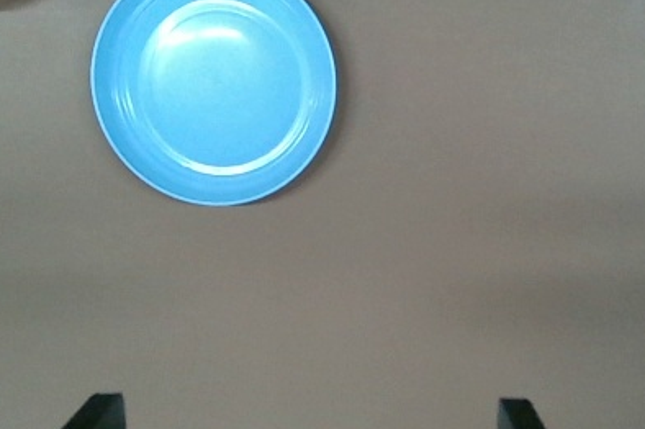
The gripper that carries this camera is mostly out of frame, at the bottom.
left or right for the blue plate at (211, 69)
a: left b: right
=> a
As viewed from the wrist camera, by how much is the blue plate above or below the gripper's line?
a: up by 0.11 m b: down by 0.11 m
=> a
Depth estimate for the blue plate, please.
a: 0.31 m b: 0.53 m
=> b
